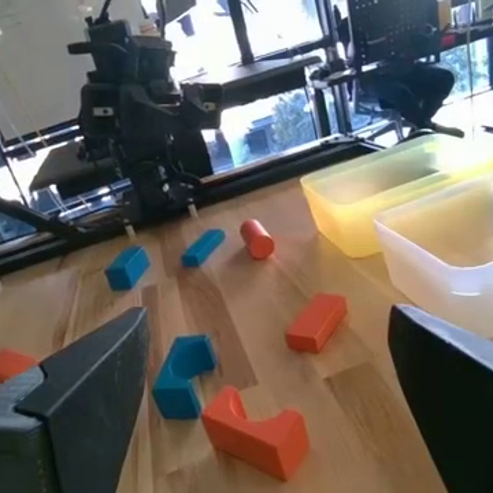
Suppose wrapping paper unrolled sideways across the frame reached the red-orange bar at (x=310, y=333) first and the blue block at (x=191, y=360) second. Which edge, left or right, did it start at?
Right

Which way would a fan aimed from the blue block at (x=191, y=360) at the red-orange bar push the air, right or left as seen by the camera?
Right

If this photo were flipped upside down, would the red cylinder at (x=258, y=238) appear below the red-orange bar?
Yes

